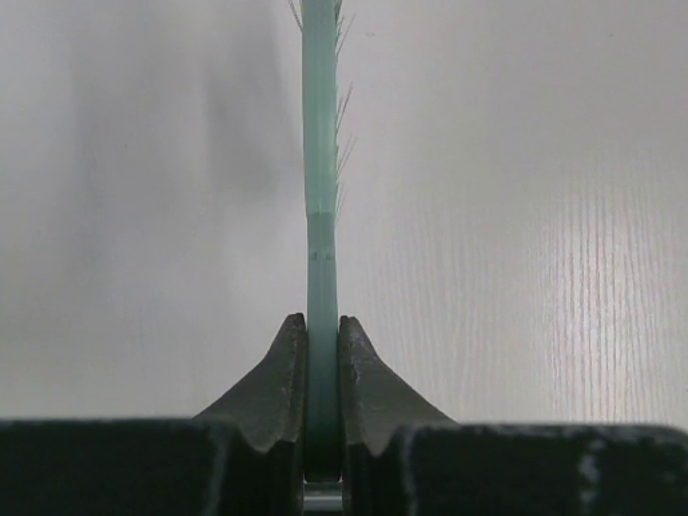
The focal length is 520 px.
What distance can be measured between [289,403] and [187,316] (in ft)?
0.911

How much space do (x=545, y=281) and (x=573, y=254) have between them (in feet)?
0.078

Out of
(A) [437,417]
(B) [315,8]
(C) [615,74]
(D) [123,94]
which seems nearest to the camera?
(A) [437,417]

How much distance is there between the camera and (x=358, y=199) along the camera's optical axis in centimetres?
33.7

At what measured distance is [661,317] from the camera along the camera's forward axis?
1.067 ft

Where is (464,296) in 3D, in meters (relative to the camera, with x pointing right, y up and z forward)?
(0.077, -0.024, 0.335)

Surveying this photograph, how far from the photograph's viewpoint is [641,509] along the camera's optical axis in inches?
1.28

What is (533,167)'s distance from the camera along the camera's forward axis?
327 millimetres

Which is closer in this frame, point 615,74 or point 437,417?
point 437,417

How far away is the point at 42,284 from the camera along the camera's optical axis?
1.175ft

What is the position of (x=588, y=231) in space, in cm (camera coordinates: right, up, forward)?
(15.2, 1.6, 32.7)

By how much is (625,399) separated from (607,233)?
106 millimetres

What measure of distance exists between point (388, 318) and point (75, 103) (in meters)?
0.255

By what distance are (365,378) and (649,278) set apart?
0.288 meters

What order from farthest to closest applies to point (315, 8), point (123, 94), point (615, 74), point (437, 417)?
point (123, 94), point (615, 74), point (315, 8), point (437, 417)

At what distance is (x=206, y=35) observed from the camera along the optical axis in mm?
339

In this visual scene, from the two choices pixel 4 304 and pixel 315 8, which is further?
pixel 4 304

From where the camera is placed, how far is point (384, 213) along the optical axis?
336 mm

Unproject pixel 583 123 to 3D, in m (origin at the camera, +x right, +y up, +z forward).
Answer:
(0.147, 0.082, 0.324)

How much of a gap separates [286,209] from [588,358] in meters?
0.215

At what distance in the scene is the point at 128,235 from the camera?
0.351 metres

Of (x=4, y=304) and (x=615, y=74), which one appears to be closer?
(x=615, y=74)

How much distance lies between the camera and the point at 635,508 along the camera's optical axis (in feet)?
0.107
